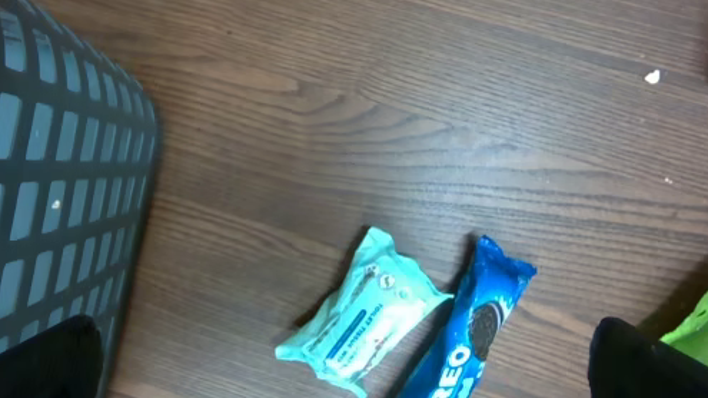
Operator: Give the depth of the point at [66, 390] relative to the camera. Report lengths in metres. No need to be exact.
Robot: About 0.08 metres from the camera.
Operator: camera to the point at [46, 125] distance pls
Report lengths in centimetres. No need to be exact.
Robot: I'd estimate 21 centimetres.
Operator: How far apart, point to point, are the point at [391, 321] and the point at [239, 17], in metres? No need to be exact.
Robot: My estimate is 0.28 metres.
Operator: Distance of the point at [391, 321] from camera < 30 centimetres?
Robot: no
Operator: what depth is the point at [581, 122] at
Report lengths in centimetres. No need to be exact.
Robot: Somewhere near 39 centimetres.
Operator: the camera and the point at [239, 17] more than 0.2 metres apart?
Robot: yes
